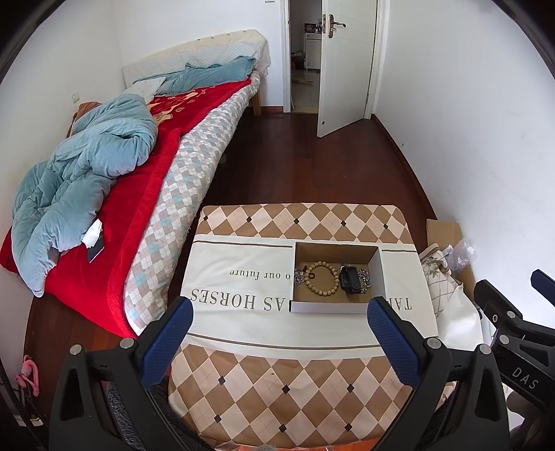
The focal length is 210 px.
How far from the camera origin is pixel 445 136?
0.812 metres

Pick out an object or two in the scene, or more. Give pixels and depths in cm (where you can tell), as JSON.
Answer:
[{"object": "bed", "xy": [167, 166], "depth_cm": 63.5}, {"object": "wooden bead bracelet", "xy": [323, 279]}, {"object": "table", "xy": [243, 382], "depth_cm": 32.0}, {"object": "open cardboard box", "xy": [330, 307], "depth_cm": 35.6}, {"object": "silver chain", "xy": [365, 279]}]

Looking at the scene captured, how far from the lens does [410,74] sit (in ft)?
3.222

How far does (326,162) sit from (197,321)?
133.0cm

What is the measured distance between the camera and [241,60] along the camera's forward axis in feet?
4.379

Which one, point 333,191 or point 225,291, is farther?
point 333,191

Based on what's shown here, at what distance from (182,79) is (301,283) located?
1.873m

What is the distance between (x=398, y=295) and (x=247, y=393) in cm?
37.1

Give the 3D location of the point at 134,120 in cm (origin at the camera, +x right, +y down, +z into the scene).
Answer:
(-54.9, -43.7, 58.4)

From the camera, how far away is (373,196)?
121.3cm

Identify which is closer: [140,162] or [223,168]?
[140,162]

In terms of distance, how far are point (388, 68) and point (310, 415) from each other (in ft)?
7.467

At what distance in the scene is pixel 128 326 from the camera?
0.390m

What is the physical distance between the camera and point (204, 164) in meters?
0.718

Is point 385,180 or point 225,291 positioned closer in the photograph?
point 225,291

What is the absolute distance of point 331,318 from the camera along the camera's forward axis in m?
0.389

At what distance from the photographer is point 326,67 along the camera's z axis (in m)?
1.113

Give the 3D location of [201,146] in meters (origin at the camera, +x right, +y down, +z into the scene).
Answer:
(-0.307, -0.349, 0.749)
